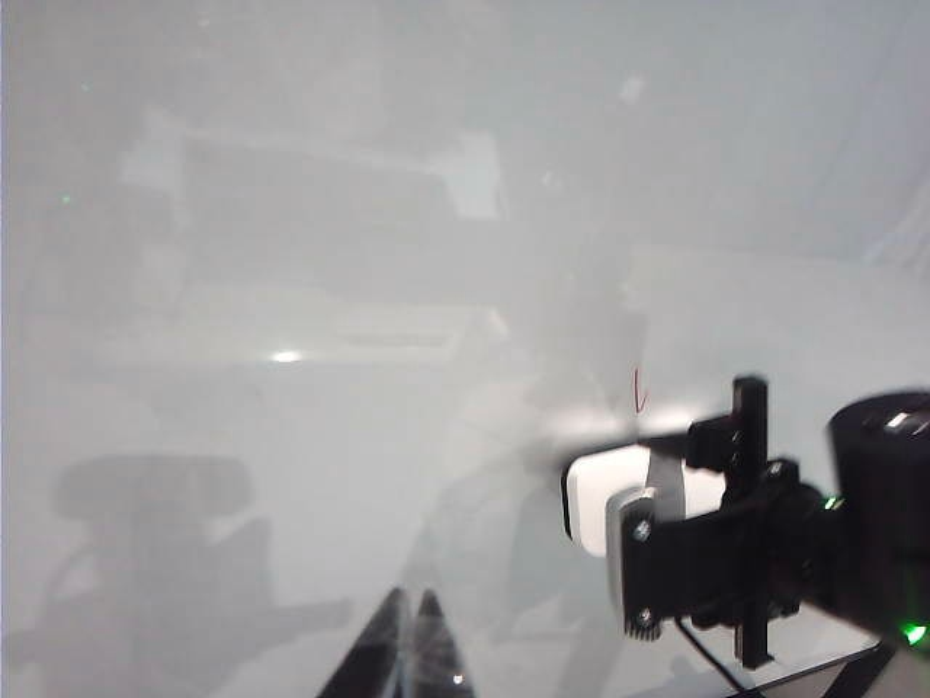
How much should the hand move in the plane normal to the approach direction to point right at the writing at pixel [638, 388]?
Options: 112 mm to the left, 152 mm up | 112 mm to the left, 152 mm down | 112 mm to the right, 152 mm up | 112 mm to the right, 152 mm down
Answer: 112 mm to the right, 152 mm down
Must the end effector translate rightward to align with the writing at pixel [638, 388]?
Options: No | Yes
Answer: Yes
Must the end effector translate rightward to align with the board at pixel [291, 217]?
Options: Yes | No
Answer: No
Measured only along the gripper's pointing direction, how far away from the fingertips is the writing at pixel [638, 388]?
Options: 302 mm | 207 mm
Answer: 302 mm
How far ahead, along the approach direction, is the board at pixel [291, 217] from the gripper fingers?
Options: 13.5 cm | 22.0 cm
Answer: 22.0 cm
